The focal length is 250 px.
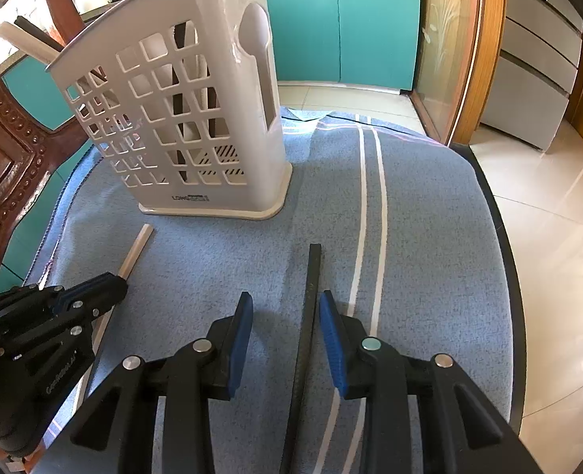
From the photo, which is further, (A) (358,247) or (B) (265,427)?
(A) (358,247)

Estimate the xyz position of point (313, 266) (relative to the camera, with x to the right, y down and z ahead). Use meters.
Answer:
(0.013, 0.018, 0.144)

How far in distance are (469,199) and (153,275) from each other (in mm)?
244

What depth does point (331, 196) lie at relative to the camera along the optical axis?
0.176 meters

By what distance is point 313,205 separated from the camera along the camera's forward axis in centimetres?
17.4

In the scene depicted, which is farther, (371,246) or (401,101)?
(401,101)

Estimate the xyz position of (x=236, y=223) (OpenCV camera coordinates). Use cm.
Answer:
(-3.9, -0.9, 17.3)

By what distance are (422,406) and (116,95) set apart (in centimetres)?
19.9

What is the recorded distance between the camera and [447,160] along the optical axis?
7.31 inches

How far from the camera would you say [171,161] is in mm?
141

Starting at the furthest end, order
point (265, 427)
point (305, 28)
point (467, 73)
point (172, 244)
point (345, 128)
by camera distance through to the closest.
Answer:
1. point (305, 28)
2. point (467, 73)
3. point (345, 128)
4. point (172, 244)
5. point (265, 427)

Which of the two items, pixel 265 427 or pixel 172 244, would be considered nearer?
pixel 265 427

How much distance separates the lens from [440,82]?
73.6 cm

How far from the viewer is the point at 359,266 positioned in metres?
0.143

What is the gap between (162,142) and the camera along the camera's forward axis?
0.420 ft

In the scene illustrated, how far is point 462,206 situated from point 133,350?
25.3cm

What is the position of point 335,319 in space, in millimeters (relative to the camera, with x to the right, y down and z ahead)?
(17, 32, 91)

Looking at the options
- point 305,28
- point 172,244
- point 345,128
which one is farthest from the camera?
point 305,28

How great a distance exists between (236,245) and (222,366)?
10.1cm

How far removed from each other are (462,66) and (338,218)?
0.856m

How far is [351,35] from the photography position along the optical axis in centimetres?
93.2

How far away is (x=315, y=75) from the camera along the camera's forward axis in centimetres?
118.8

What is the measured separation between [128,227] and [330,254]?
171mm
